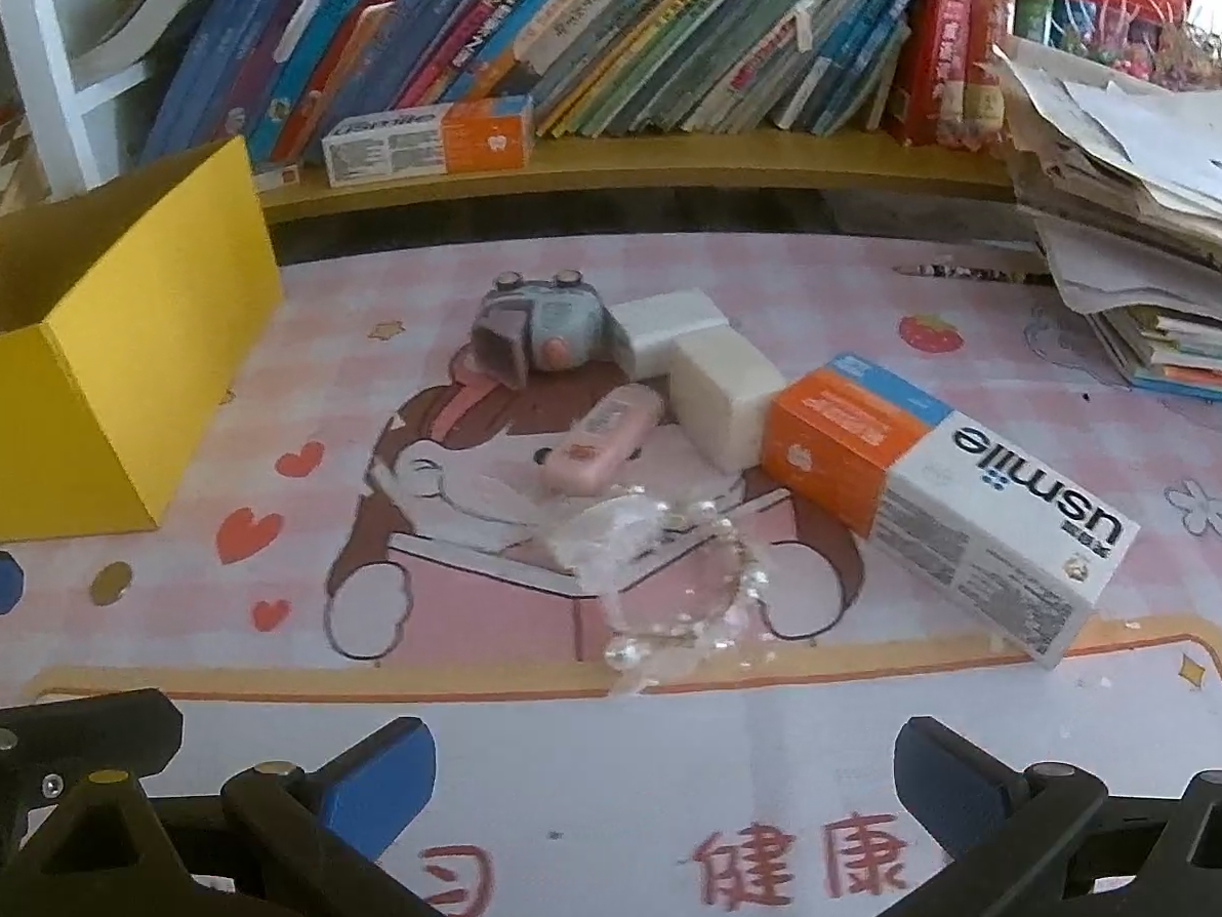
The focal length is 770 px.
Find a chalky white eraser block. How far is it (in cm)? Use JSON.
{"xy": [723, 381], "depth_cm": 30.1}
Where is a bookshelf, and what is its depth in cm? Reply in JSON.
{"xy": [768, 159], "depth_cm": 48.4}
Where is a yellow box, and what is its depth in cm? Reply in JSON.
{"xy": [45, 386], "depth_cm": 23.4}
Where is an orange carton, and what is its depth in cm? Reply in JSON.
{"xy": [842, 423], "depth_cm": 28.4}
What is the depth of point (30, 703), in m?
0.24
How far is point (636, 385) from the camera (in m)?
0.34
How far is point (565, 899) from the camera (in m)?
0.20
